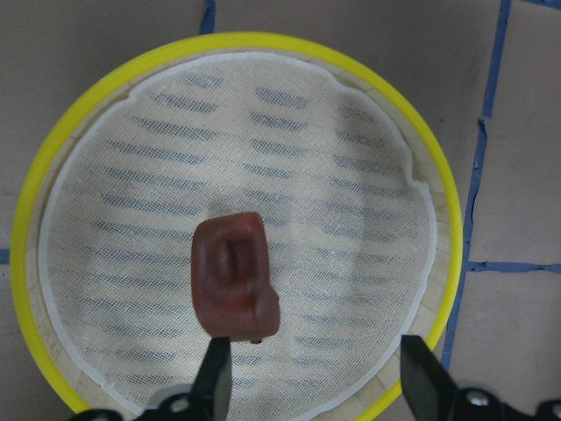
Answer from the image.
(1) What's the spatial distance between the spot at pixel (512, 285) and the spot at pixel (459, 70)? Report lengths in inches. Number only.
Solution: 8.2
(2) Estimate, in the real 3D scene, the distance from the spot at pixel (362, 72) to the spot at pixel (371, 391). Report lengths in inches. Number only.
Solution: 7.0
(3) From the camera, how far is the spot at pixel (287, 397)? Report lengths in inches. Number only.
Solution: 9.8
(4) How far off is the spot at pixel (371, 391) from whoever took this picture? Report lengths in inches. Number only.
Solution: 9.3
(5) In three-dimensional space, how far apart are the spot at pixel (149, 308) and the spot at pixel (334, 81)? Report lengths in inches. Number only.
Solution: 6.2
